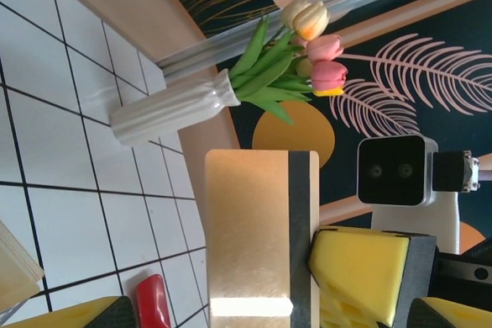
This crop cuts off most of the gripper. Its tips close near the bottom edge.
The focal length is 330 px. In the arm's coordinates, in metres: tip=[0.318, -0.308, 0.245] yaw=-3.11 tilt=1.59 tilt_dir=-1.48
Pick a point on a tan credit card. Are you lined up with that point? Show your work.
Tan credit card: at (252, 240)
Going straight down, the gripper lands at: (226, 324)
Offset right in the picture ≈ -0.015 m (measured parallel to the ground, though from here the point appears right of the landing spot)
Offset up in the picture ≈ 0.015 m
Picture right, in the arm's axes = (cos(yaw), sin(yaw)) = (cos(-3.11), sin(-3.11)) = (-1.000, -0.032)
Picture up, in the arm's axes = (-sin(yaw), cos(yaw)) = (0.032, -1.000)
Move = offset right * picture right + offset up * picture up = -0.015 * (-1.000, -0.032) + 0.015 * (0.032, -1.000) = (0.015, -0.015) m
New position = tip + move = (0.318, -0.308) + (0.015, -0.015) = (0.333, -0.323) m
Distance to move = sqrt(0.015^2 + (-0.015)^2) = 0.021 m
Lined up (within 0.02 m)? 0.021 >= 0.02, so no
